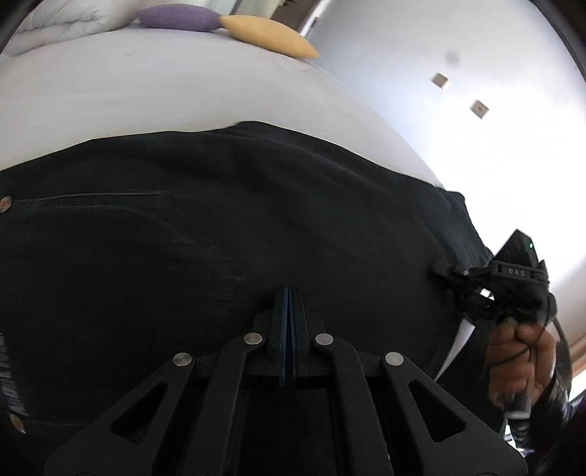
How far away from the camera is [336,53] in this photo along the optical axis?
1.738 metres

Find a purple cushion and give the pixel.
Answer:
(175, 16)

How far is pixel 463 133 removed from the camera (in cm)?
95.7

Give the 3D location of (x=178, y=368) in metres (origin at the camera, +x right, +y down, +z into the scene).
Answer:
(-0.034, 0.043, 0.058)

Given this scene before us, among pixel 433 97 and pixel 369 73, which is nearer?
pixel 433 97

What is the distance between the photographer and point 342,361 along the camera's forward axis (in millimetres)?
64

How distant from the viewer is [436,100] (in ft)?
3.478

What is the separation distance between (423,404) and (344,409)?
2.8 cm

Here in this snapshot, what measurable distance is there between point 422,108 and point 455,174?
0.529 m

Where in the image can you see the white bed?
(146, 91)

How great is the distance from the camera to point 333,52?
1.774 m

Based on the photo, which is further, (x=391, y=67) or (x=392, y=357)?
(x=391, y=67)

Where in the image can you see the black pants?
[219, 227]

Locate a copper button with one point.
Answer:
[5,203]

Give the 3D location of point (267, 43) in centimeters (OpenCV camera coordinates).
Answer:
(-6.1, -81.2, 68.3)

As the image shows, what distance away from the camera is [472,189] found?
0.977m

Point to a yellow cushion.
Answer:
(271, 35)

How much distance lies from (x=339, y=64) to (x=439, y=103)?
47.02 inches

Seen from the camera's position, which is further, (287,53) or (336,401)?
(287,53)

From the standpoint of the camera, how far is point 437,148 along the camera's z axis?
1.138 m

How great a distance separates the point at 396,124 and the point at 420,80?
1.394ft

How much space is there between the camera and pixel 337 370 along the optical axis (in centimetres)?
6.0
